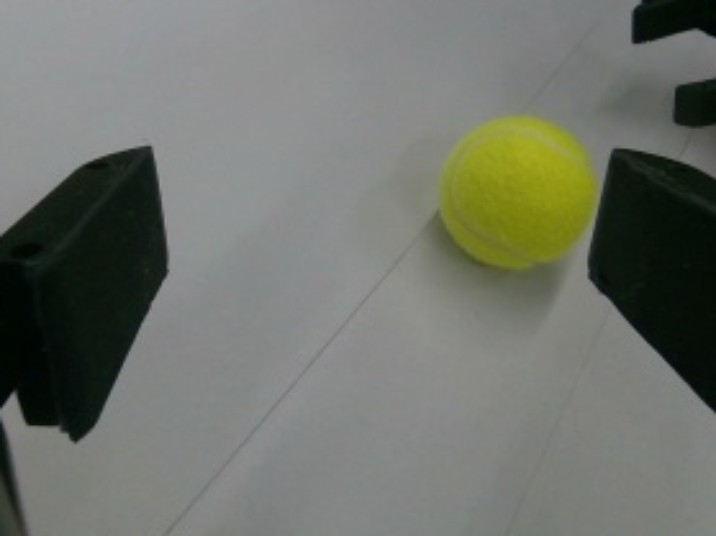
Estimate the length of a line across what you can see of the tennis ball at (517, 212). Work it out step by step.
Real size ≈ 6.3 cm
Endpoints: (517, 116), (517, 268)
Size in pixels = 268 - 116 = 152 px
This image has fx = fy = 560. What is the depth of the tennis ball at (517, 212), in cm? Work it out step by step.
Depth = focal length × real size / size in pixels = 560 × 6.3 / 152 = 23.2 cm
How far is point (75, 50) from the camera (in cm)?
29.0
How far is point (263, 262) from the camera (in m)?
0.238
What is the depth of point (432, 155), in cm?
29.9
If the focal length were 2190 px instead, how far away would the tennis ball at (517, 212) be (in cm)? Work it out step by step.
Depth = focal length × real size / size in pixels = 2190 × 6.3 / 152 = 90.8 cm
